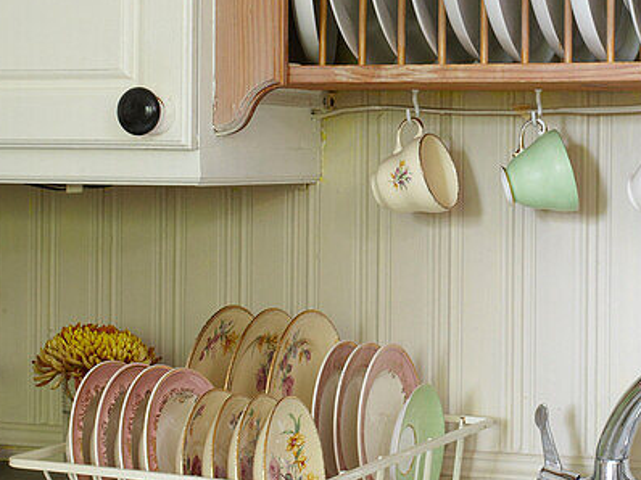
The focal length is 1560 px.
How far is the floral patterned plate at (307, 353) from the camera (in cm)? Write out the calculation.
Opposite edges: (317, 310), (278, 398)
Actual size ~ 11.0 cm
Size in pixels = sqrt((317 - 278)**2 + (398 - 310)**2) = 96 px
Distance = focal length * actual size / size in pixels = 1560 * 11.0 / 96 = 178.8 cm
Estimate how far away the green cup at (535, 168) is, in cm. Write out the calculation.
Opposite edges: (534, 112), (534, 210)
Actual size ~ 11.4 cm
Size in pixels = 210 - 112 = 98 px
Distance = focal length * actual size / size in pixels = 1560 * 11.4 / 98 = 181.5 cm
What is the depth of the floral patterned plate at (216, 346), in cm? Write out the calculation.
Opposite edges: (244, 306), (212, 385)
Actual size ~ 10.1 cm
Size in pixels = sqrt((244 - 212)**2 + (385 - 306)**2) = 85 px
Distance = focal length * actual size / size in pixels = 1560 * 10.1 / 85 = 185.4 cm
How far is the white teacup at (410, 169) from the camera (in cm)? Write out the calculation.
Opposite edges: (410, 112), (410, 214)
Actual size ~ 12.2 cm
Size in pixels = 214 - 112 = 102 px
Distance = focal length * actual size / size in pixels = 1560 * 12.2 / 102 = 186.6 cm
